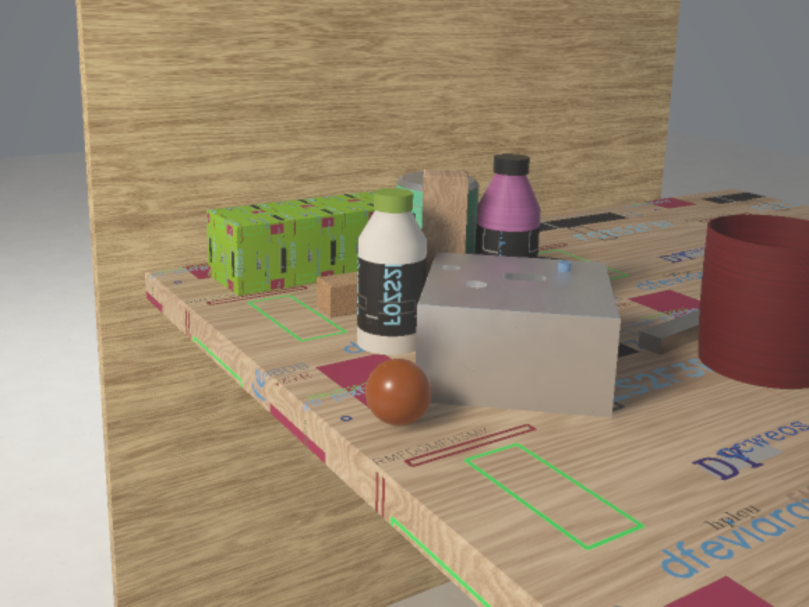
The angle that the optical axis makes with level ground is 19 deg.
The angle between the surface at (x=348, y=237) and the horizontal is 90 deg.
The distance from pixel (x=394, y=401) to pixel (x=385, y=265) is 0.14 m.
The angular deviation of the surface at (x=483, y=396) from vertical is 0 deg.
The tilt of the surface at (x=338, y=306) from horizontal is 90 deg.
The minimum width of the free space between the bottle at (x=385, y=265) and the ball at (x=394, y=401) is 0.09 m.
